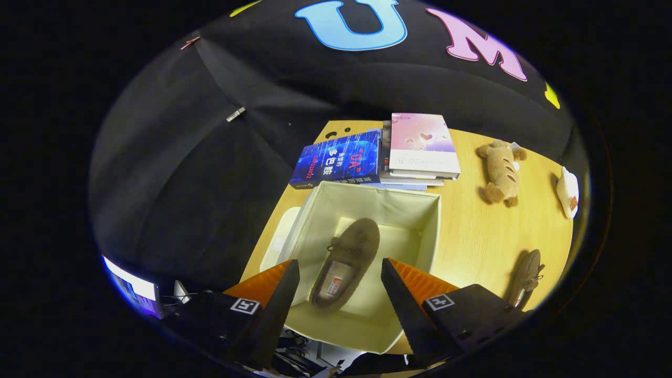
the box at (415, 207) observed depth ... 25.4 cm
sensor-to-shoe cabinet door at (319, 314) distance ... No shoe cabinet door visible
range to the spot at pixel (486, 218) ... 30.5 cm
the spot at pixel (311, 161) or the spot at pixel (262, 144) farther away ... The spot at pixel (262, 144)
